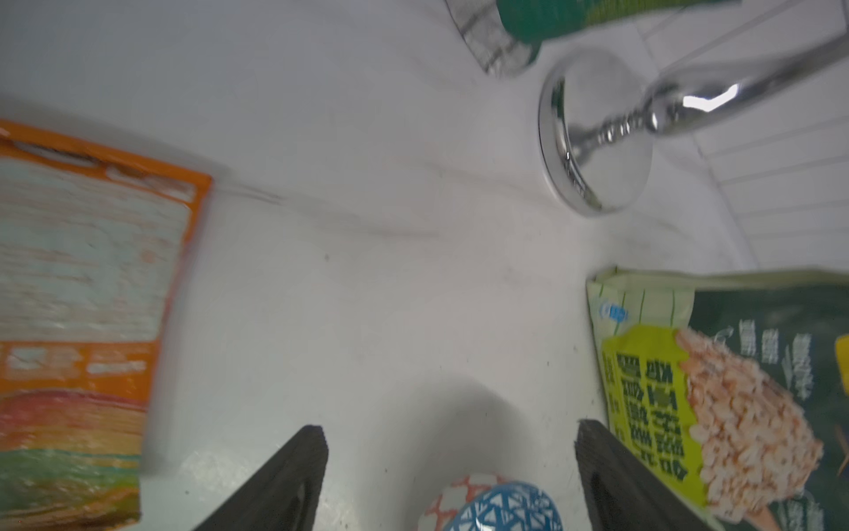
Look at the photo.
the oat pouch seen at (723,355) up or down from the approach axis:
Down.
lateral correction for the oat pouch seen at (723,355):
Right.
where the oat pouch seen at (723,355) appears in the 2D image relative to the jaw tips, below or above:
Above.
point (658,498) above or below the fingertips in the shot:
Below.
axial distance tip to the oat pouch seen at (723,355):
11.1 centimetres.
